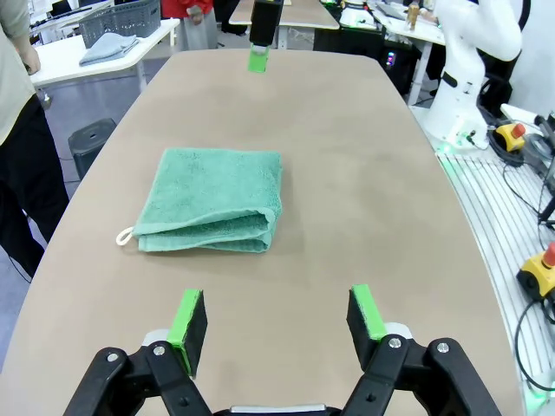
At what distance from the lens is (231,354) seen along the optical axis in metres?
0.28

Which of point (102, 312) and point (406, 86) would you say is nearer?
point (102, 312)

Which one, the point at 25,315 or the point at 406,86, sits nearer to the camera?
the point at 25,315

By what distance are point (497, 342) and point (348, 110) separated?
19.33 inches

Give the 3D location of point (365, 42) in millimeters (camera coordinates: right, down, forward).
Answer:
(543, -1046, 1670)

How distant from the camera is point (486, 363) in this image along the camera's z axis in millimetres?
266

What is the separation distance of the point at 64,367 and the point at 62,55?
1.24 m

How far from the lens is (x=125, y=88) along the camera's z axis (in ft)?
8.47

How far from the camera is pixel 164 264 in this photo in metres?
0.35

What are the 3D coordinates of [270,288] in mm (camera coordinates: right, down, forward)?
(-7, 81, 334)

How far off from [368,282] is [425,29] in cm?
196.3

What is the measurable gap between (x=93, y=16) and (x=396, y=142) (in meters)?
1.17

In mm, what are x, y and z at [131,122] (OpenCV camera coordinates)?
(-284, -178, 555)

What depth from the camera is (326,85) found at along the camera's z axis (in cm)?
67.3

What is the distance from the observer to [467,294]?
1.074 feet

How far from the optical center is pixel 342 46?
170.5cm

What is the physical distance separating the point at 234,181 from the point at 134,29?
3.069ft

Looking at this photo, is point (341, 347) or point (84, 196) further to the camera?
point (84, 196)

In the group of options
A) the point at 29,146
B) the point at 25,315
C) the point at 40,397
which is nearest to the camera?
the point at 40,397

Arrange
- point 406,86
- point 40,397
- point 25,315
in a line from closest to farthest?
point 40,397
point 25,315
point 406,86

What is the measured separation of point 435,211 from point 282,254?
236mm

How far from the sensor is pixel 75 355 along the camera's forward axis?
263 millimetres

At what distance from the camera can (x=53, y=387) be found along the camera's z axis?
0.766 ft
